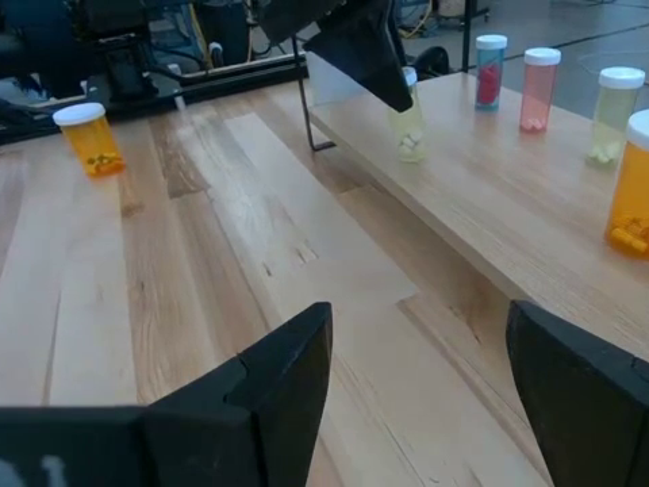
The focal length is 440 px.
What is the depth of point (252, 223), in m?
0.369
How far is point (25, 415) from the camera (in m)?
0.034
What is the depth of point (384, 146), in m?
0.362
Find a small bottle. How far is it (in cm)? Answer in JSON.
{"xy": [622, 80], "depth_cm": 27.8}
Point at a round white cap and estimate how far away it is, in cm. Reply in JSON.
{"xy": [81, 114], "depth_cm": 43.7}
